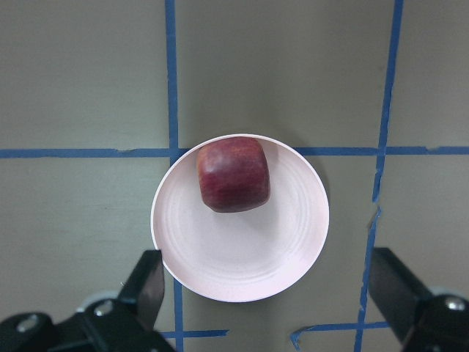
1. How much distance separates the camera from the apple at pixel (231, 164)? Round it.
32cm
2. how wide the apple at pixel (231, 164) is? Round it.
7cm
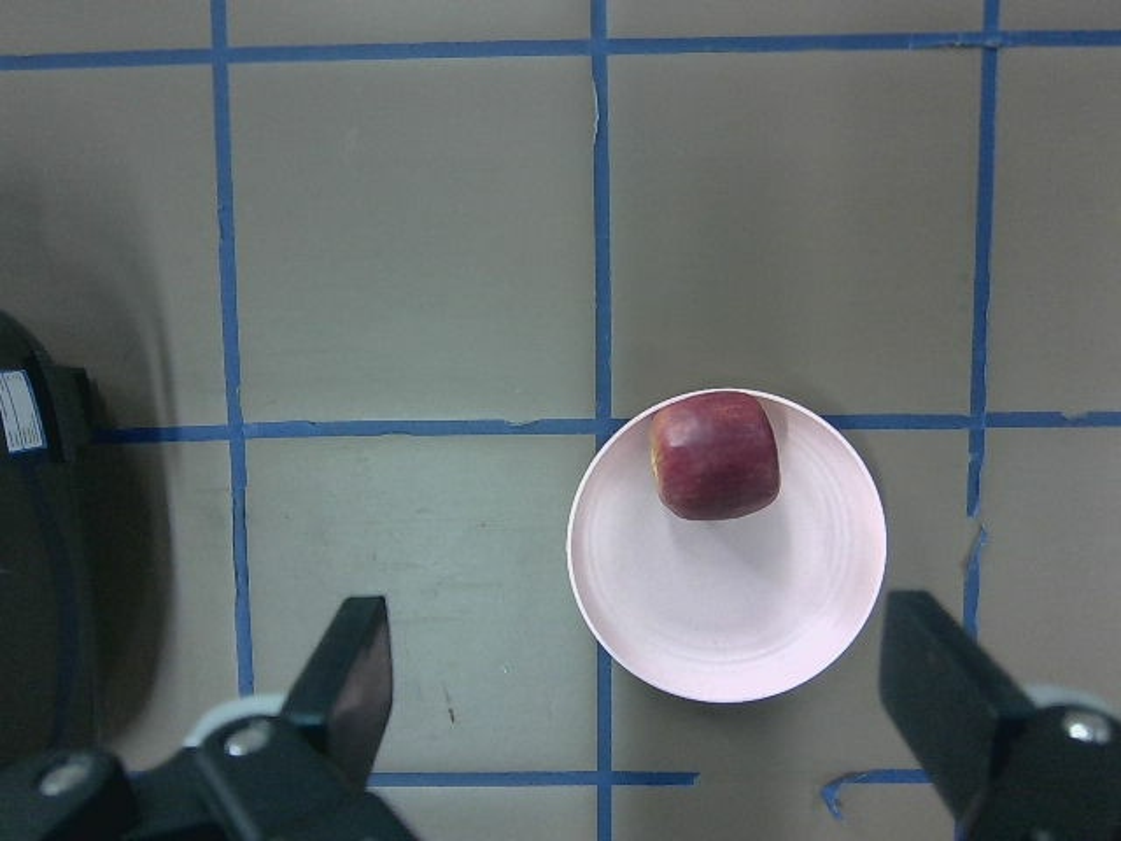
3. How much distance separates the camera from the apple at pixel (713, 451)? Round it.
45cm
